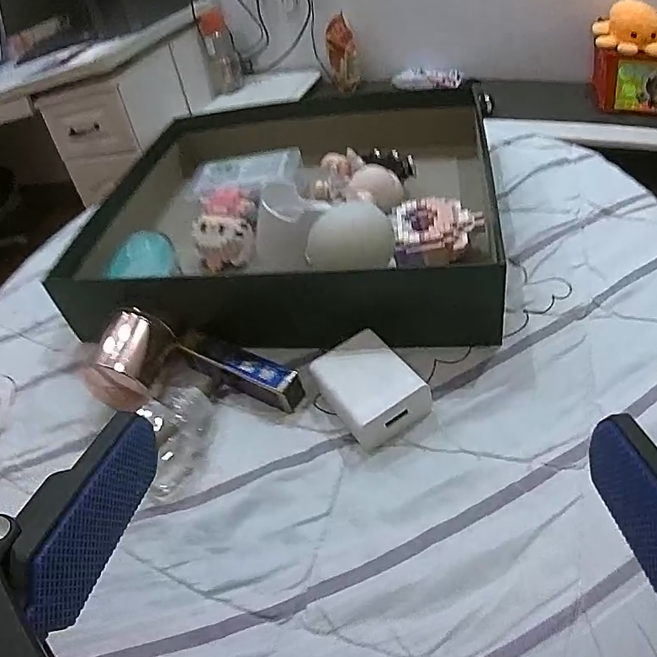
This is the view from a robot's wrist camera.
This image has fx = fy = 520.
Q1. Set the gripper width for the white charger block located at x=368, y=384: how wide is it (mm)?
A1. Best guess: 41 mm.

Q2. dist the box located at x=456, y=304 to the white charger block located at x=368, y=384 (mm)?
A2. Roughly 59 mm in a straight line.

